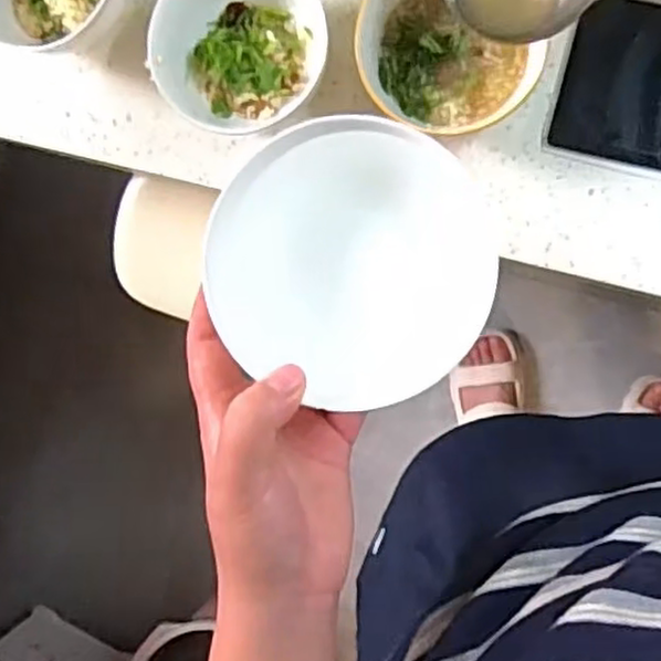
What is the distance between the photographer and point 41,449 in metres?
1.66

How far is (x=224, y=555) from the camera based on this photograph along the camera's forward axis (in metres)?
0.36

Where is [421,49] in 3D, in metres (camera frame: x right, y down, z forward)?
(0.065, -0.199, 0.544)

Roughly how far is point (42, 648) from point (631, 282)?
1.27 meters

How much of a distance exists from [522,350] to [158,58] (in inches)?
39.36

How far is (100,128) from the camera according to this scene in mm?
632

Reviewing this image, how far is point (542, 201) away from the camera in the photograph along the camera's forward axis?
576 mm

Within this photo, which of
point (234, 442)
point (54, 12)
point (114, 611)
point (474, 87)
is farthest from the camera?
point (114, 611)

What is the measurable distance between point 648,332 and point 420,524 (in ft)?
3.11

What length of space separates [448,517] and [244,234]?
0.987ft

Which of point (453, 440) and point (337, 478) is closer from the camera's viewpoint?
point (337, 478)

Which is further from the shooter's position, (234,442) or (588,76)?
(588,76)

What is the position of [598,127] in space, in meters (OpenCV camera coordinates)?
(0.197, -0.149, 0.561)

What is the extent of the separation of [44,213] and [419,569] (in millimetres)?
1260

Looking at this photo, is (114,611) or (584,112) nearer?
(584,112)

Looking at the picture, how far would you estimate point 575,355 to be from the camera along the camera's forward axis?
142.1 centimetres

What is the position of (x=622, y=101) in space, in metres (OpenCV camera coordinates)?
(0.212, -0.166, 0.553)

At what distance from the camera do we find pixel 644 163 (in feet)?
1.83

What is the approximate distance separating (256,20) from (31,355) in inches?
47.24

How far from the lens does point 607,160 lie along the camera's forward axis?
56.5cm

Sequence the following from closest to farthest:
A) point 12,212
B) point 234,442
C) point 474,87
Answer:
point 234,442 < point 474,87 < point 12,212

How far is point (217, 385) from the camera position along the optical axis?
39.8 centimetres

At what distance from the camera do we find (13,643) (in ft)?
4.61
